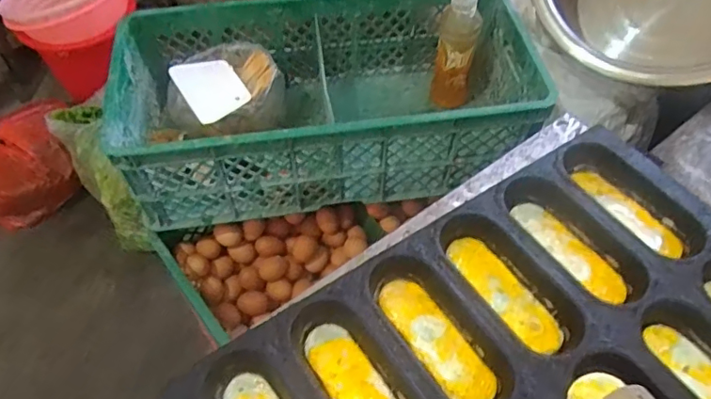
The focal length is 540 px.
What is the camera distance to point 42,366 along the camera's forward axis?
1.333m

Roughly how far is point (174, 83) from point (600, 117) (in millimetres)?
719

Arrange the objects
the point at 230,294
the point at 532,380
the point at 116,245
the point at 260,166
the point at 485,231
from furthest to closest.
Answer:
1. the point at 116,245
2. the point at 230,294
3. the point at 260,166
4. the point at 485,231
5. the point at 532,380

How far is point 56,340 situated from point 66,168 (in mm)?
482

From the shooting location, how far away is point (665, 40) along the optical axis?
1.053 meters

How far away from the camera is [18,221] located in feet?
5.096

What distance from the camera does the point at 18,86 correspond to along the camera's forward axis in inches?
76.39

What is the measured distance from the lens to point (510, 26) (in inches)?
36.35

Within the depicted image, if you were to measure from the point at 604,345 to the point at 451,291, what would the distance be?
15.4cm

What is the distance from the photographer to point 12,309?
1.418 metres

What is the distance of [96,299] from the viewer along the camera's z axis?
4.774 ft

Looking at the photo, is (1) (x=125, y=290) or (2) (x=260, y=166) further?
(1) (x=125, y=290)

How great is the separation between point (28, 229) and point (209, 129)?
983 mm

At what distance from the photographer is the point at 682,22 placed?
1.021 metres

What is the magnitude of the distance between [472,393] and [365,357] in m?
0.112

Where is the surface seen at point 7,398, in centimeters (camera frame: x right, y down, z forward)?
(-83.7, 47.8, 128.5)

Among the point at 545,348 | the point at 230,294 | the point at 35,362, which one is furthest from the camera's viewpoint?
the point at 35,362

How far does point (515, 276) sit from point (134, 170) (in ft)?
1.760

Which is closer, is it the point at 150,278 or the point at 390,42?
the point at 390,42

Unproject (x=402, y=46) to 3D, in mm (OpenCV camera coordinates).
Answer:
(89, -291, 1052)

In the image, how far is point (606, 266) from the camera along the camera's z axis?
1.979 ft

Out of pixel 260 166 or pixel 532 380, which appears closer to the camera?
pixel 532 380

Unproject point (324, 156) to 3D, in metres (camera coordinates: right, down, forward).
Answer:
(-0.046, -0.064, 0.817)
